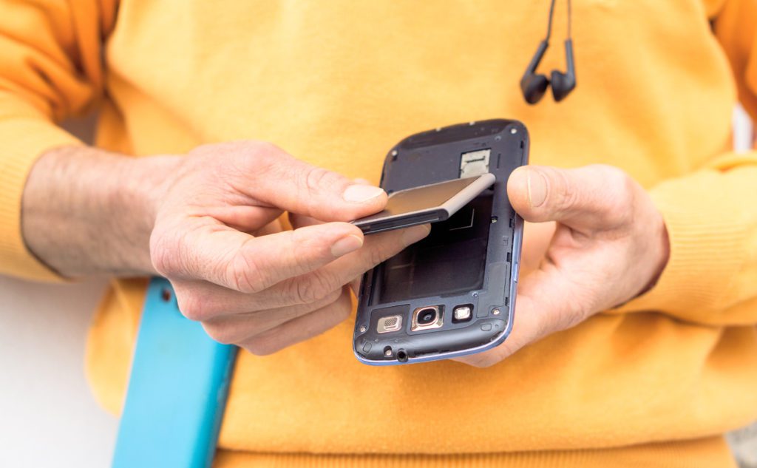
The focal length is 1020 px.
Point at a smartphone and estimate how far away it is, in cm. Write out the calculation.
Location: (451, 256)
Edges: (415, 361), (487, 122)
Span in pixels = sqrt((487 - 415)^2 + (361 - 122)^2) = 250 px
True span: about 12.1 cm
Distance = focal length * true span / span in pixels = 1020 * 12.1 / 250 = 49.4 cm
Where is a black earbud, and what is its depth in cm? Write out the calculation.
Location: (534, 79)
Edges: (531, 103), (541, 41)
Span in pixels = sqrt((541 - 531)^2 + (103 - 41)^2) = 63 px
True span: about 3.5 cm
Distance = focal length * true span / span in pixels = 1020 * 3.5 / 63 = 56.7 cm
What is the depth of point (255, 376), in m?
0.563
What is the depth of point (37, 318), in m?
0.650
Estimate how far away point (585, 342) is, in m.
0.559
